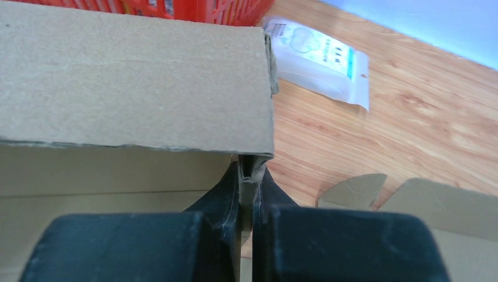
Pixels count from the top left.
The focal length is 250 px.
Where should a robot be, right or left of the cardboard located at (457, 211), to push it away from the side edge of the picture it's nearest?
Right

To grab the white packet located at (320, 64), should the gripper head left or right in the camera's view?
Right

